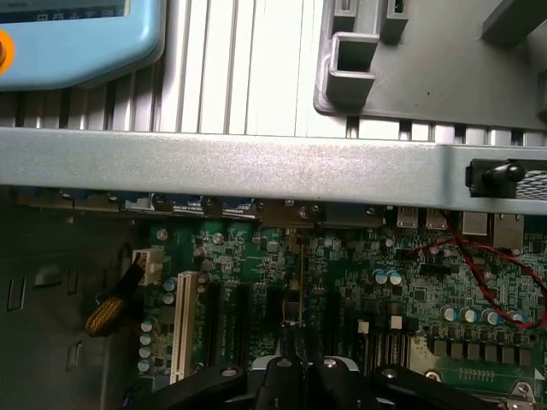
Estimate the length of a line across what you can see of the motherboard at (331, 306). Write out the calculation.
Physical size: about 23.8 cm
Endpoints: (145, 300), (495, 312)
Size in pixels = sqrt((495 - 145)^2 + (312 - 300)^2) = 350 px
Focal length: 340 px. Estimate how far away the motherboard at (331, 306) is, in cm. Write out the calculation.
Depth = focal length * physical size / size in pixels = 340 * 23.8 / 350 = 23.1 cm
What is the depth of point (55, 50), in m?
0.24
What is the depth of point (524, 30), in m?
0.23
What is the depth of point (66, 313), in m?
0.18
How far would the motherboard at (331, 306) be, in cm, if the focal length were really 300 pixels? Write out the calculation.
Depth = focal length * physical size / size in pixels = 300 * 23.8 / 350 = 20.4 cm
